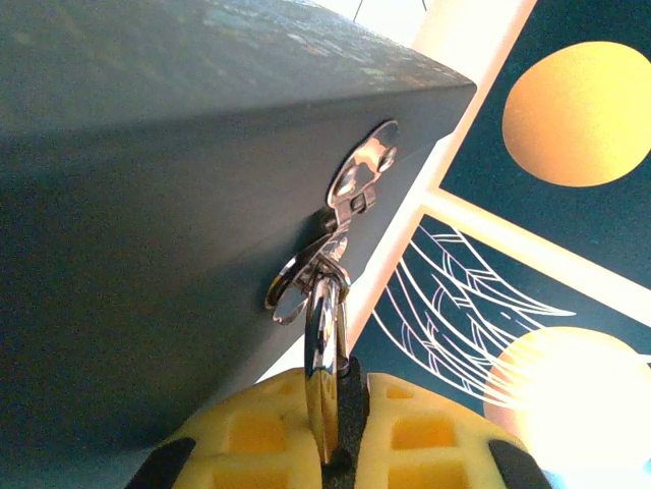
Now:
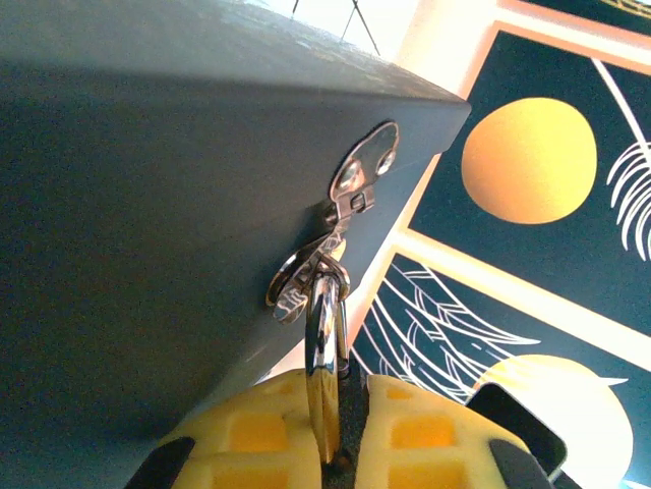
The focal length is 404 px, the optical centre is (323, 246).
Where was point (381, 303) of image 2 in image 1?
[406, 266]
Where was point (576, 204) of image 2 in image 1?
[631, 164]
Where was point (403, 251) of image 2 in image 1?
[432, 212]
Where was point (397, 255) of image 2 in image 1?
[425, 216]
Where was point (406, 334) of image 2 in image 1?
[431, 300]
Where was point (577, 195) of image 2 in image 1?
[633, 154]
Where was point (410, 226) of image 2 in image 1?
[441, 186]
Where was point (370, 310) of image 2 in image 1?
[394, 273]
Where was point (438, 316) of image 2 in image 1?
[467, 282]
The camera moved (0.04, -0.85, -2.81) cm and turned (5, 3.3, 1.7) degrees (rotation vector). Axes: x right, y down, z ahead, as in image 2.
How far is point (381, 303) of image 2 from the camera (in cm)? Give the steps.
In image 1: (406, 266)
Lens distortion: small
With the camera's turn undone = (406, 266) rotated by (-5, -3.3, -1.7) degrees = (384, 299)
Shift in y = 299 - 303 = -4 px, too small to triangulate
Depth ≈ 64.7 cm
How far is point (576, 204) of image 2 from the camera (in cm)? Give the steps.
In image 1: (631, 164)
Lens distortion: small
With the camera's turn undone = (631, 164) rotated by (-5, -3.3, -1.7) degrees = (590, 194)
Shift in x = 590 - 576 = 14 px
Pixels from centre = 590 - 323 = 267 px
Depth = (focal length × move right - pixels from centre × move ahead) / shift = (404 × 0.04 - 267 × (-2.81)) / 14 = (16.16 - (-750.27)) / 14 = 766.43 / 14 = 54.7 cm
